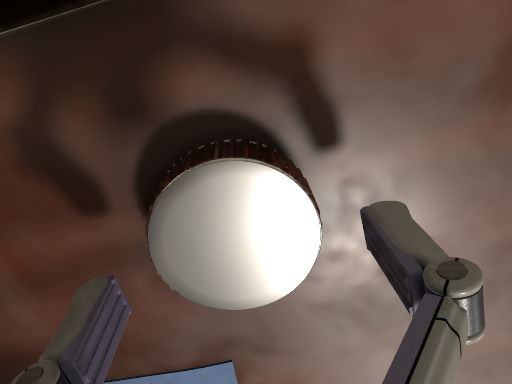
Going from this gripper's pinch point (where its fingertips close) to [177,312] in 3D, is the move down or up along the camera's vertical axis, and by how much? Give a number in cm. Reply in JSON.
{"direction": "down", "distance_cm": 3.1}

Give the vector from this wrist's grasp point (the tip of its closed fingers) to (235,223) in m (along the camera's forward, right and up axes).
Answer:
(0.014, -0.003, 0.013)

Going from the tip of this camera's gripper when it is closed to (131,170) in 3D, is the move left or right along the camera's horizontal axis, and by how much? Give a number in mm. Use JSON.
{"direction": "left", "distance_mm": 43}

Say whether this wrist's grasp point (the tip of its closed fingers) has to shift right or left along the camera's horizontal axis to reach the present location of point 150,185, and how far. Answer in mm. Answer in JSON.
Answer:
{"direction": "left", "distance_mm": 37}

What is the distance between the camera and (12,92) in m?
0.140

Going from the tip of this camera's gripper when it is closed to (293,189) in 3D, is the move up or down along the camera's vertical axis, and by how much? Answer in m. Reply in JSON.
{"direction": "up", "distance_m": 0.025}

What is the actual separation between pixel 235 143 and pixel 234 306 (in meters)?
0.063

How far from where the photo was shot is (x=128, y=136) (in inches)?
5.86

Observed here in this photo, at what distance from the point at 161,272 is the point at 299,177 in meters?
0.062

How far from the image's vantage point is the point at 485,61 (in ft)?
0.473

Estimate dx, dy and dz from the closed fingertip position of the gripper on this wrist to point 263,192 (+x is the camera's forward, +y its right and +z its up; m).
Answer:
(0.010, 0.007, 0.024)

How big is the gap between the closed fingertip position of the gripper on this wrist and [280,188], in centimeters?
3.0

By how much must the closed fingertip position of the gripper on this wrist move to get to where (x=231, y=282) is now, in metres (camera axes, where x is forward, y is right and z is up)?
(0.024, -0.005, -0.010)

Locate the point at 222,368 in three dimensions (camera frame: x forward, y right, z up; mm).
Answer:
(196, -16, -87)

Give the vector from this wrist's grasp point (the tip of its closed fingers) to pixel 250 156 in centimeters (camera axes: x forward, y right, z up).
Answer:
(0.8, 0.3, 3.6)

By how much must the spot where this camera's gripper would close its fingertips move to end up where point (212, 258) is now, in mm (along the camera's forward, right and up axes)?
(19, -11, 0)

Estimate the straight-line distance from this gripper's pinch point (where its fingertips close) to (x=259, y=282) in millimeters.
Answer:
27

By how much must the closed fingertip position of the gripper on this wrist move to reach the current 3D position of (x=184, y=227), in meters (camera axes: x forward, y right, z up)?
(0.013, -0.021, 0.012)

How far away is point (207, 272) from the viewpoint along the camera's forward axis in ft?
0.488

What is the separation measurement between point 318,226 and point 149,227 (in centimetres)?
6.0
